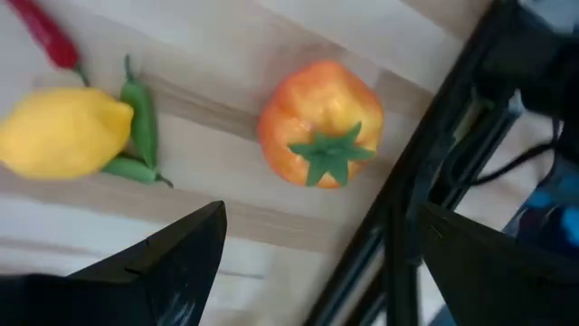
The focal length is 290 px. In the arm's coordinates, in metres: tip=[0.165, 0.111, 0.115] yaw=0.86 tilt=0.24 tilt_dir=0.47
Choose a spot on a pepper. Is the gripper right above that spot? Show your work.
Pepper: at (318, 122)
Where the gripper would land: (284, 145)
Error right in the image ≈ 0.019 m
Error up in the image ≈ 0.013 m
Image right, in the arm's axes = (cos(yaw), sin(yaw)) = (cos(0.86), sin(0.86)) = (0.652, 0.758)
Image up, in the arm's axes = (-sin(yaw), cos(yaw)) = (-0.758, 0.652)
Move = error right × image right + error up × image up = 0.019 × (0.652, 0.758) + 0.013 × (-0.758, 0.652) = (0.003, 0.023) m
New position = tip + move = (0.165, 0.111) + (0.003, 0.023) = (0.168, 0.134) m
Length of the move = √(0.003² + 0.023²) = 0.023 m
Lined up (within 0.02 m)? 0.023 ≥ 0.02, so no
